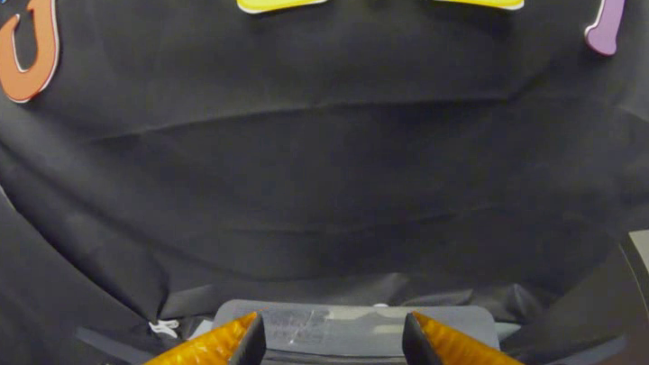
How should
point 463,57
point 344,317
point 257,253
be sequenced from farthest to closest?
point 257,253, point 463,57, point 344,317

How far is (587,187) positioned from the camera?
1.620 ft

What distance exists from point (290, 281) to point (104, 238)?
57.4 cm

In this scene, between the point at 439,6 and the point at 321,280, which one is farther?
the point at 321,280

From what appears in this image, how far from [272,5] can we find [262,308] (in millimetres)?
432

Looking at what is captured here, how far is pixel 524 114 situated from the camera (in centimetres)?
41.2

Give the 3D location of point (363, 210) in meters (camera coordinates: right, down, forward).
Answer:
(0.078, 0.063, 0.572)

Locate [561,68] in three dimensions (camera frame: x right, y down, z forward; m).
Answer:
(0.407, -0.246, 0.339)

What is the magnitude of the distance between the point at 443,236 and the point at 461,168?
0.742 ft

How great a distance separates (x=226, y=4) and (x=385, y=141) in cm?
35.2

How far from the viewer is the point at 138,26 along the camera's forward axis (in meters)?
0.307

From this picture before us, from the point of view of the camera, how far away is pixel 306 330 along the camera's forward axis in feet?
0.874

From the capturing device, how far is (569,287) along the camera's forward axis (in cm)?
66.6

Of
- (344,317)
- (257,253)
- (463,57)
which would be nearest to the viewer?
(344,317)

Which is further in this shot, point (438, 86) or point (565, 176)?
point (565, 176)

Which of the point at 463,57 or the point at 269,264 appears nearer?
the point at 463,57

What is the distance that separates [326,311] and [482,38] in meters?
0.471

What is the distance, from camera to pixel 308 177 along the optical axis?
1.688 feet

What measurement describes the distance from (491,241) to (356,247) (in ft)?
1.170

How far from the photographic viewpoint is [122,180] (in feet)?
1.672

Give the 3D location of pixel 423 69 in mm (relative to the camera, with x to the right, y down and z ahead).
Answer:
(140, -192, 377)

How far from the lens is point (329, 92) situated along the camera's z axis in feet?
1.334

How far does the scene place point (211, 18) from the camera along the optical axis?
1.051 ft
